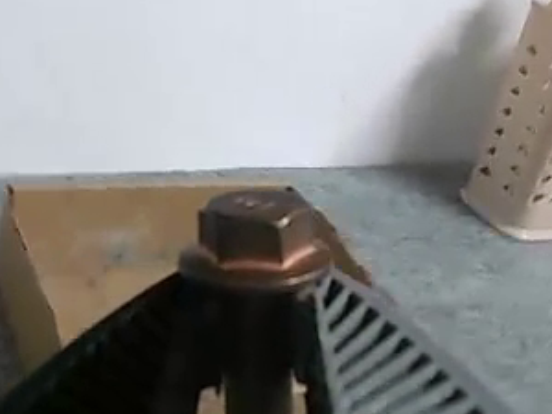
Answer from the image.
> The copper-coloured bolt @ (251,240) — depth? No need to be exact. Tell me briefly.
The range from the camera to the copper-coloured bolt @ (251,240) is 0.12m.
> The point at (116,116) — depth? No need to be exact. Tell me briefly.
The range from the camera to the point at (116,116) is 0.53m.
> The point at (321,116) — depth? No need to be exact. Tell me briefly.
The range from the camera to the point at (321,116) is 0.62m.
